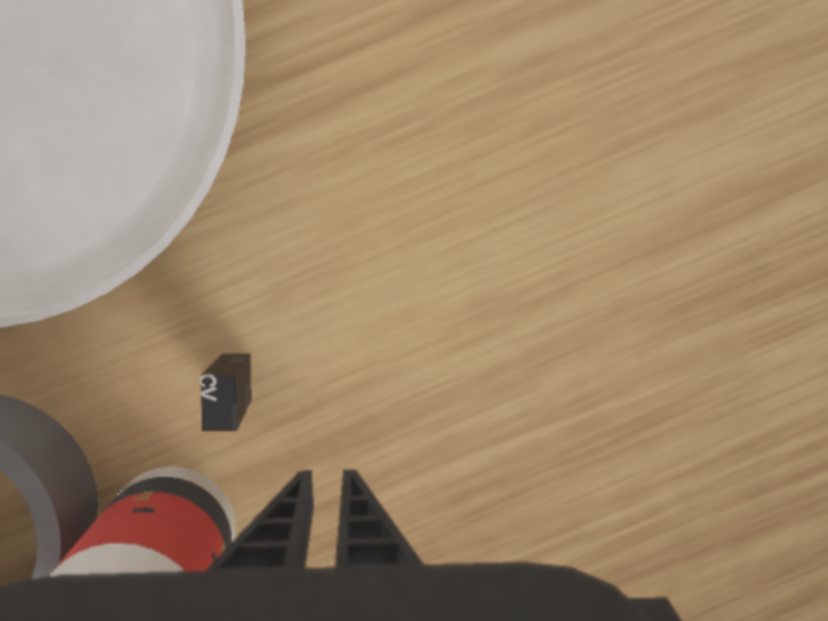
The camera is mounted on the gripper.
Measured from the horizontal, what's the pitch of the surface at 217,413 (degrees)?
0°.

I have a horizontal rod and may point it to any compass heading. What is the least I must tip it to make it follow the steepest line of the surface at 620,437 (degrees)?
0°.

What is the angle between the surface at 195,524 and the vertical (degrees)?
0°.

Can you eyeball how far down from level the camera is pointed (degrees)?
82°.

